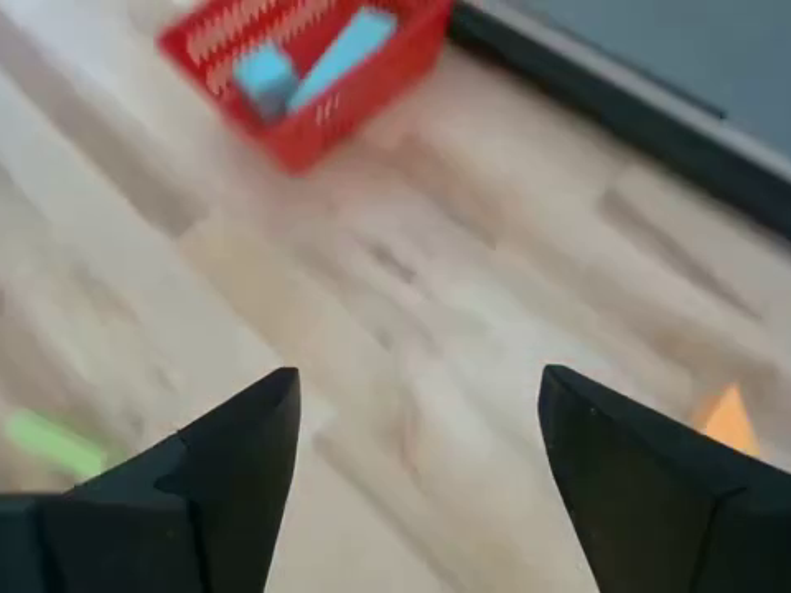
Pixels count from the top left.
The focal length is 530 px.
<question>From the wrist camera's point of view, how high or low is the orange block @ [729, 419] relative to the gripper's aim?</question>
<answer>Down 2.7in</answer>
<question>How far forward, along the gripper's axis, is the red bin @ [330, 114] from the tips of the jaws?</question>
<answer>Around 8.9in</answer>
<question>The red bin @ [330, 114] left of the gripper? Yes or no?</question>
<answer>Yes</answer>
